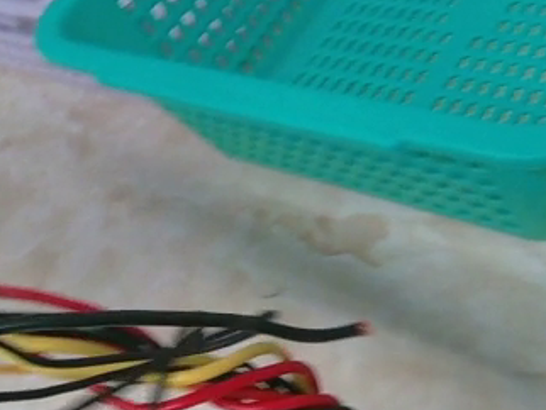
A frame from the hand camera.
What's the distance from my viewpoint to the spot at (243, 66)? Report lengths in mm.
388 millimeters.
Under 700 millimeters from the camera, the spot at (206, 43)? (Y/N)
Y.
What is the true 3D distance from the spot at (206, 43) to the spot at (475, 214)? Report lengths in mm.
181 millimeters.
